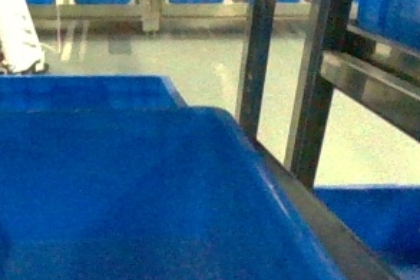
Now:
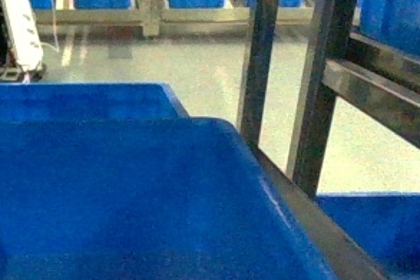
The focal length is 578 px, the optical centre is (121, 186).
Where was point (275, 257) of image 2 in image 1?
[271, 240]
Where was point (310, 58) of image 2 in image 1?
[307, 51]
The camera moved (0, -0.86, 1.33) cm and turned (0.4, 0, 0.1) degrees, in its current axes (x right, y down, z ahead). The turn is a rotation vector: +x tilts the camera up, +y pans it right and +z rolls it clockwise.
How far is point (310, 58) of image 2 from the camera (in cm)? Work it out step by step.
In image 1: (307, 51)
Lens distortion: small
With the camera's turn undone = (307, 51) rotated by (-0.4, 0, -0.1) degrees = (306, 55)
Disparity in x = 306 − 310 = -4 px, too small to triangulate
Depth ≈ 101.2 cm
